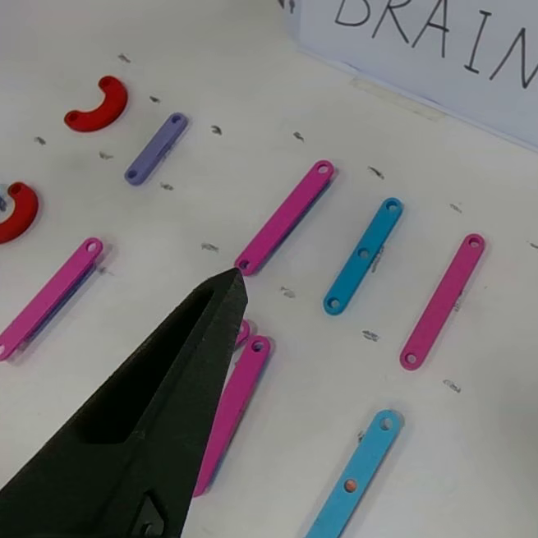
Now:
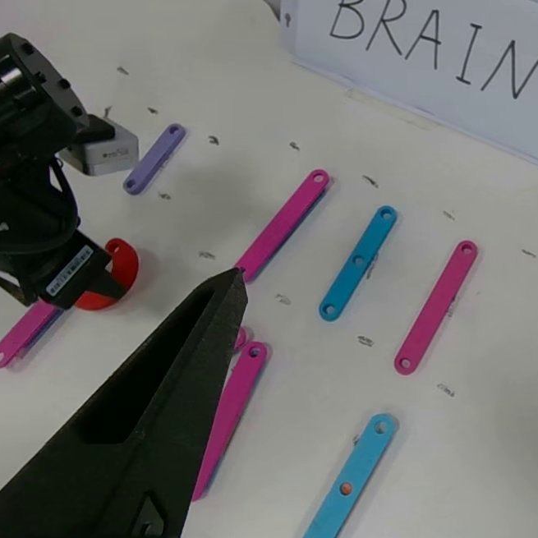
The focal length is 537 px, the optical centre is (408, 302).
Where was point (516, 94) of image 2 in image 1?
[525, 83]
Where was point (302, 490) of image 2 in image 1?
[306, 487]
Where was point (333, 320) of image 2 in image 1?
[338, 314]
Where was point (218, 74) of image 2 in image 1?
[221, 62]
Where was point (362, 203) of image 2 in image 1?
[368, 195]
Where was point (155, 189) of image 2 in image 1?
[157, 179]
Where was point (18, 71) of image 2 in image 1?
moved
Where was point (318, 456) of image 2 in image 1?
[322, 452]
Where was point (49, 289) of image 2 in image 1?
moved
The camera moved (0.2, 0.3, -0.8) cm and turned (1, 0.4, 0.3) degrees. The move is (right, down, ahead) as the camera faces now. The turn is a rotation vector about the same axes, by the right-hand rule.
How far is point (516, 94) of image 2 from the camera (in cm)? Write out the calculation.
In image 1: (525, 83)
Lens distortion: small
With the camera's turn undone = (525, 83) rotated by (-1, -0.4, -0.3) degrees = (519, 94)
Disparity in x = 519 − 516 = 3 px, too small to triangulate
Depth ≈ 47.2 cm
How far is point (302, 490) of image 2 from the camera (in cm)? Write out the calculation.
In image 1: (306, 487)
Lens distortion: small
With the camera's turn undone = (306, 487) rotated by (-1, -0.4, -0.3) degrees = (302, 498)
Disparity in y = 498 − 490 = 8 px, too small to triangulate
Depth ≈ 39.9 cm
